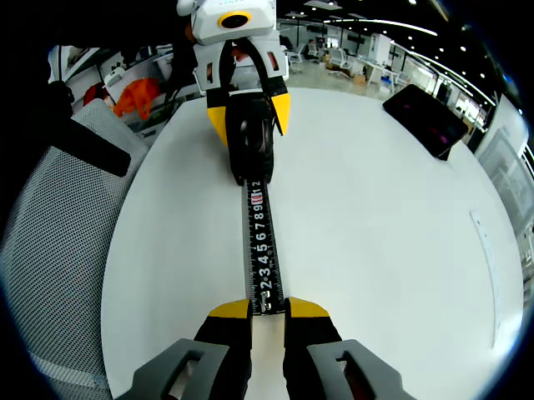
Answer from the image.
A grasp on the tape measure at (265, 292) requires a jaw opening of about 2.4 cm.
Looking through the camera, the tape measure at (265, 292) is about 11.6 cm away.
